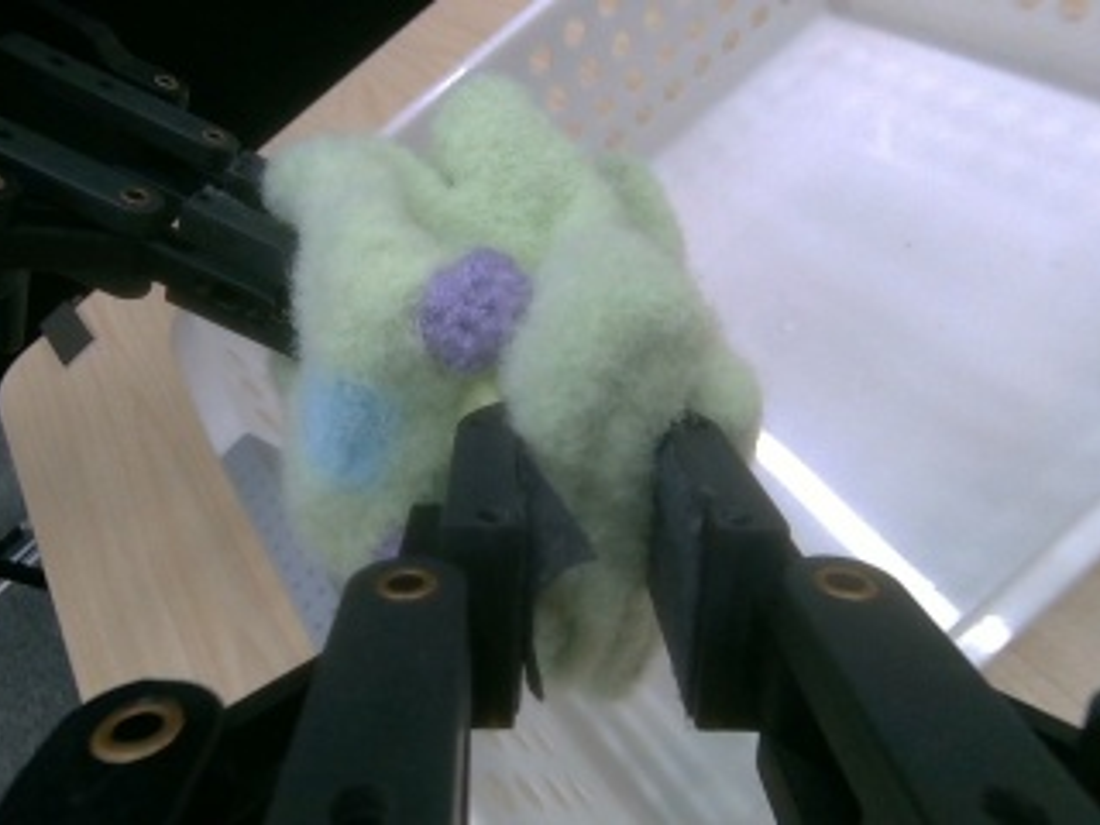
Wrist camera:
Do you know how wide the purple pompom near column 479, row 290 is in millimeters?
11 mm

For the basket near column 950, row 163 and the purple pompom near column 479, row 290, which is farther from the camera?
the basket

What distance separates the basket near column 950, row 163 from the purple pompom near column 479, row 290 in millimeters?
230 mm

